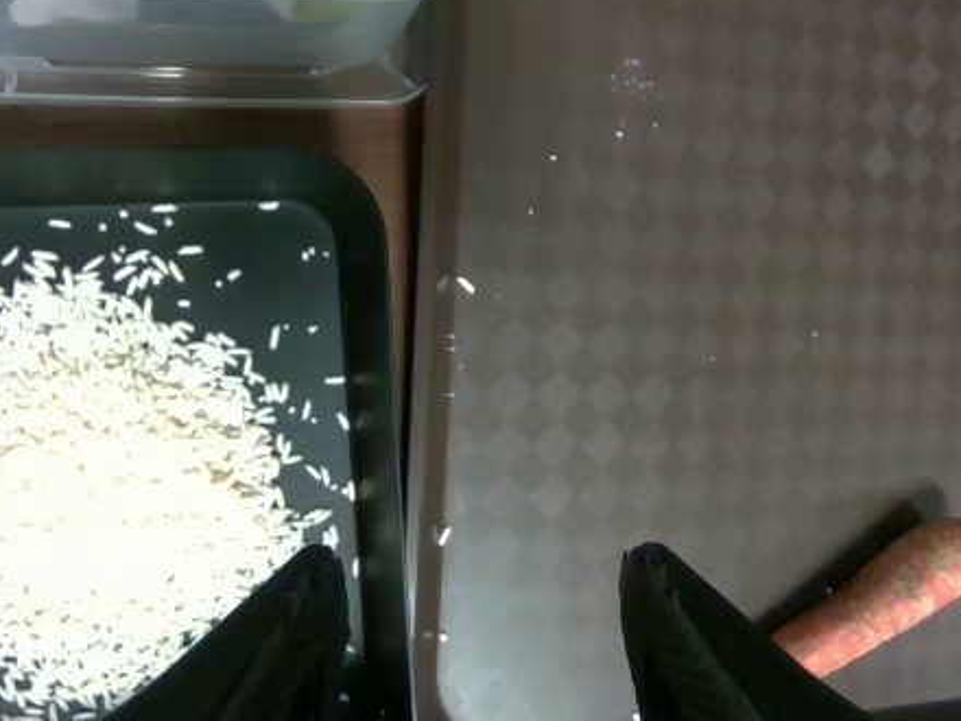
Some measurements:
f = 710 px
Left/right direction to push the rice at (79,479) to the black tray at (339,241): right.
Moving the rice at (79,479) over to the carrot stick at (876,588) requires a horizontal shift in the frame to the right.
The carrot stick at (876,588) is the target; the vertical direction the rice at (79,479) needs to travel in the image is down.
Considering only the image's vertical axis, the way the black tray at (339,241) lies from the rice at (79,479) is up.
